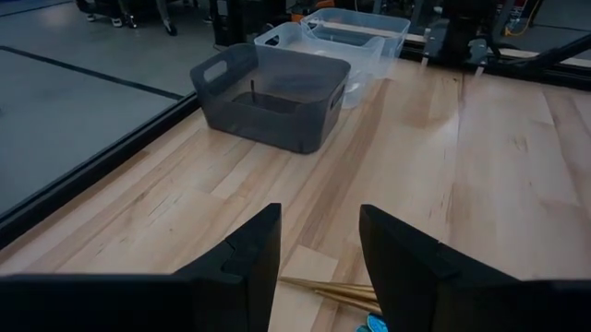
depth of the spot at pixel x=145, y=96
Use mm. 2230
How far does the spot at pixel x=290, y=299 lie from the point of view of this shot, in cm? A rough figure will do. 25
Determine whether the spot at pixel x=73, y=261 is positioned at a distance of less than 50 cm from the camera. Yes
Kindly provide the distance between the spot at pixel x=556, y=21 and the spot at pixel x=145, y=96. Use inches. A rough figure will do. 177
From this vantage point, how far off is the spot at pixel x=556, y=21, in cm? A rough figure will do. 346
